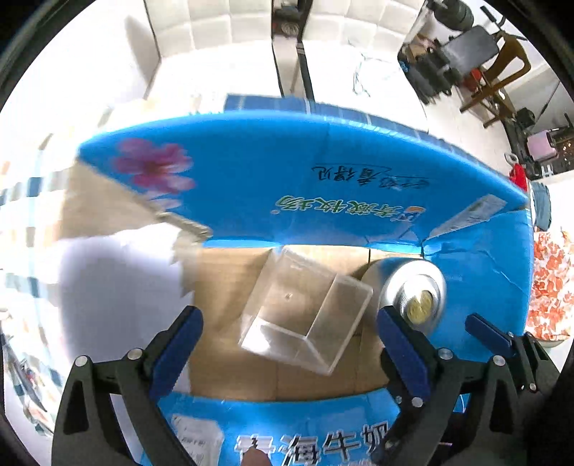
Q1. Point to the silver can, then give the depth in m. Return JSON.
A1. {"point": [416, 293], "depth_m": 0.136}

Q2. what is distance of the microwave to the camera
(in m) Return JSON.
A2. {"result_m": null}

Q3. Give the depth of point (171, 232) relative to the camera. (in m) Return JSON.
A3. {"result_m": 0.173}

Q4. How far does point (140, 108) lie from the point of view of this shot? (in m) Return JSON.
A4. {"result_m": 0.193}

